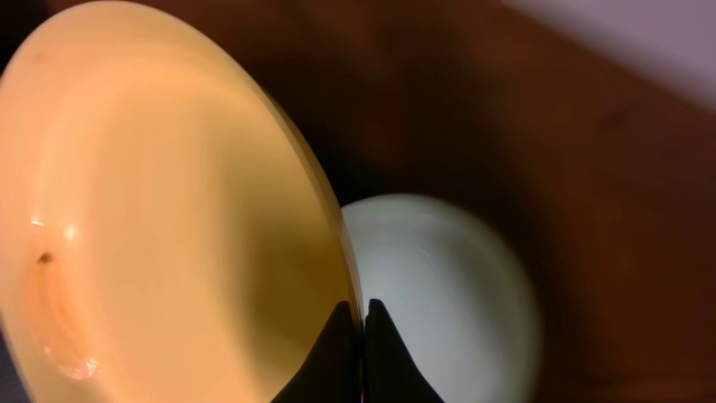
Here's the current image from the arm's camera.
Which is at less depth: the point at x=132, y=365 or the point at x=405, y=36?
The point at x=132, y=365

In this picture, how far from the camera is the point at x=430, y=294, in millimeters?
285 mm

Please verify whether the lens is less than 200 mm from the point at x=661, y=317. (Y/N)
N

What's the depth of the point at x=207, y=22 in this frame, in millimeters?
290 mm

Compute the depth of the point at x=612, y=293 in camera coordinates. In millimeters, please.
354 mm

